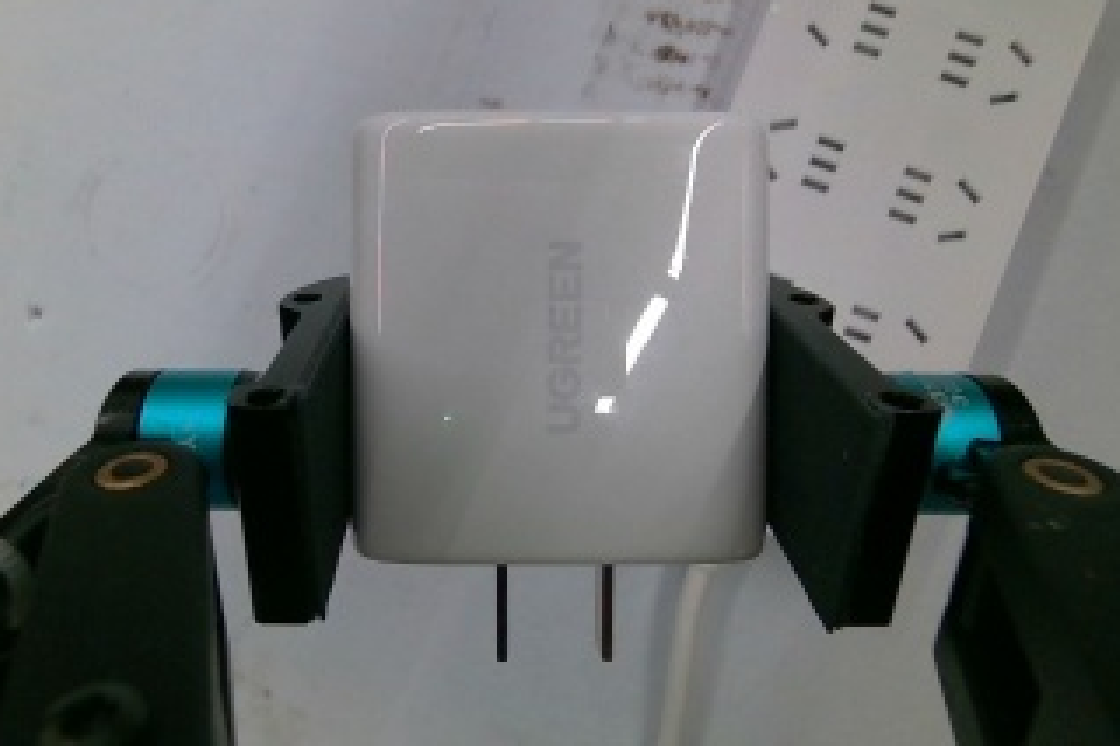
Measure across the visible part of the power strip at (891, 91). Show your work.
True size ≈ 8.6 cm
Edges: (757, 41), (1049, 151)
Size in pixels = √((1049 - 757)² + (151 - 41)²) = 312 px
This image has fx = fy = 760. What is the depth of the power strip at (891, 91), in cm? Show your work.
Depth = focal length × true size / size in pixels = 760 × 8.6 / 312 = 20.9 cm
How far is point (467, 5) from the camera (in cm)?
25.7
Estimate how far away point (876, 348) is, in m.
0.21
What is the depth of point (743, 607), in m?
0.23
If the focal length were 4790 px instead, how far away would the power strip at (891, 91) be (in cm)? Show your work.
Depth = focal length × true size / size in pixels = 4790 × 8.6 / 312 = 132.0 cm
